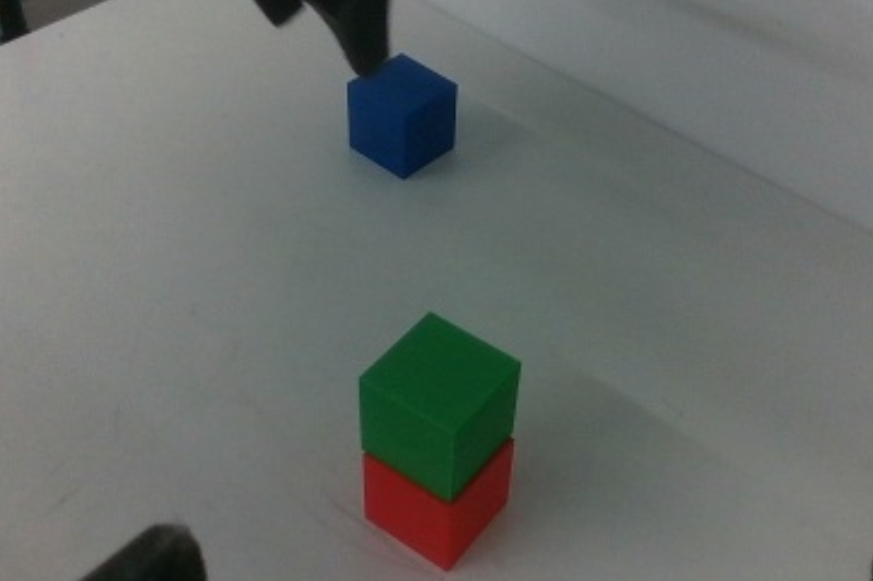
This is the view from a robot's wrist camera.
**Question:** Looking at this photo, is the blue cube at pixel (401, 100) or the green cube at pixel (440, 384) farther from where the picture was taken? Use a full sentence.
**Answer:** Checking the blue cube at pixel (401, 100) against the green cube at pixel (440, 384), the farther from the camera turns out to be the blue cube.

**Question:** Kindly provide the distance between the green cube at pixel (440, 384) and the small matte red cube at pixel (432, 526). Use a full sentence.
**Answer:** The direct distance between the green cube at pixel (440, 384) and the small matte red cube at pixel (432, 526) works out to 0.076 meters.

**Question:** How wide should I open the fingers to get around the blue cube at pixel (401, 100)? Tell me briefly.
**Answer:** The blue cube at pixel (401, 100) measures 0.077 meters across.

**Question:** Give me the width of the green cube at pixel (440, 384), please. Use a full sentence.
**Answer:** The width across the green cube at pixel (440, 384) works out to 0.067 meters.

